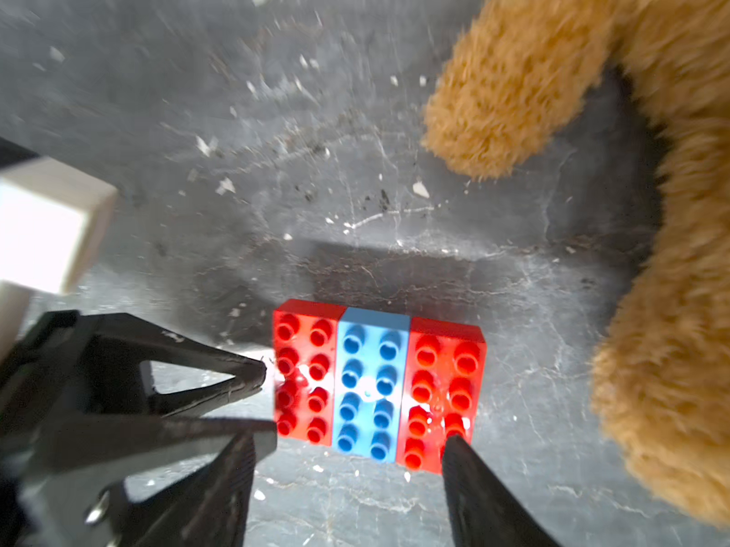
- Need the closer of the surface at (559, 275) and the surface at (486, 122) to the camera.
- the surface at (486, 122)
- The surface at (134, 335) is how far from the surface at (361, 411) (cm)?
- 11.4 centimeters
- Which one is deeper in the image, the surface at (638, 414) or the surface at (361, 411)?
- the surface at (361, 411)
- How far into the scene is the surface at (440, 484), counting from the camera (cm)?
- 18.9 centimeters
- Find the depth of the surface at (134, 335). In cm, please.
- 14.5 centimeters
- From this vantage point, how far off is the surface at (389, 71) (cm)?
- 14.8 centimeters
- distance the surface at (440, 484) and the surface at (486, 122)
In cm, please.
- 18.7 centimeters
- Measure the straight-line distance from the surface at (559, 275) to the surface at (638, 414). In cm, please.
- 6.2 centimeters
